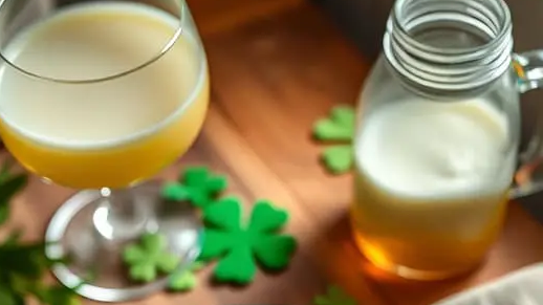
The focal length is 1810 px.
Q: Can you estimate how wide the amber liquid in jar at <430, 183> actually is? Round it. Don't use digits.
A: Six centimetres.
Q: So how far away from us is the stemmed glass at <102, 107> in this picture? Round it. Don't use digits.
A: Sixty-one centimetres.
